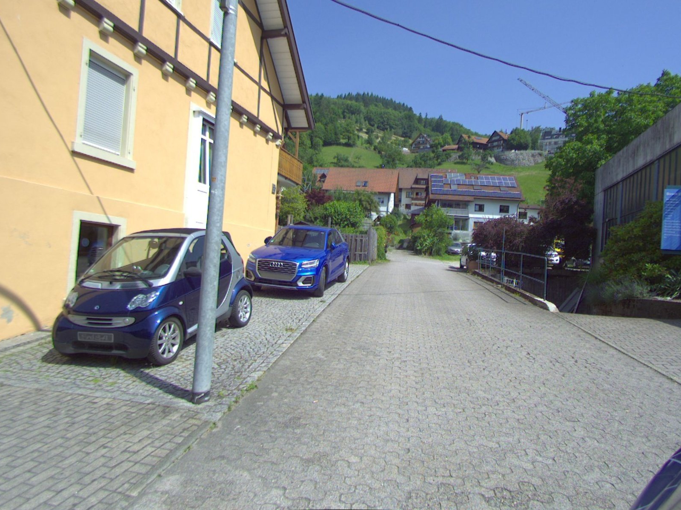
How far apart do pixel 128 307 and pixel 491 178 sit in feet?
244

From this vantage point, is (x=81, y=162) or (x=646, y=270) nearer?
(x=81, y=162)

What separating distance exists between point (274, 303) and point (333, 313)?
4.60ft

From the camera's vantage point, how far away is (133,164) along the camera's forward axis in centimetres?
795

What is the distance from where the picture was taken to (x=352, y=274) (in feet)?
46.7

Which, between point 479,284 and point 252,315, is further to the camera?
point 479,284

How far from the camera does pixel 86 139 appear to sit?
7175 millimetres

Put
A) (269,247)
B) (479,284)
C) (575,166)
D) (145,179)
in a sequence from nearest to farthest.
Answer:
(145,179), (269,247), (479,284), (575,166)

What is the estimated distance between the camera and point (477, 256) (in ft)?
68.5

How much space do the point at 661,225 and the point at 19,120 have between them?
1363cm

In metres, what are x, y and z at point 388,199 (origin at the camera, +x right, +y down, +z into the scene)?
(8.54, -9.59, 75.48)

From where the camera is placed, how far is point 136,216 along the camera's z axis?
26.6 ft

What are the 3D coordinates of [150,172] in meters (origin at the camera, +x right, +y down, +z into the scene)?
(-3.78, -1.58, 8.43)

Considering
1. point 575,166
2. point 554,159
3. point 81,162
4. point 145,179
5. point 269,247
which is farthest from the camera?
point 575,166

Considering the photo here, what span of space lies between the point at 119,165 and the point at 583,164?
47004 millimetres

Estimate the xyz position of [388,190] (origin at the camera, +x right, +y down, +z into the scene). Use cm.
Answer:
(850, -1108, 7487)

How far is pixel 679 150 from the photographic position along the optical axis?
11.8m

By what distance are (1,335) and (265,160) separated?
8470 millimetres

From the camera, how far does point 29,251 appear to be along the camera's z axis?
620cm

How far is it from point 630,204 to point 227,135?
53.3 ft

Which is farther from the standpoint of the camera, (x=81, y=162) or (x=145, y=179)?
(x=145, y=179)

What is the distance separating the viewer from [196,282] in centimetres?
548

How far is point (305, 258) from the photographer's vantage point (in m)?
9.09
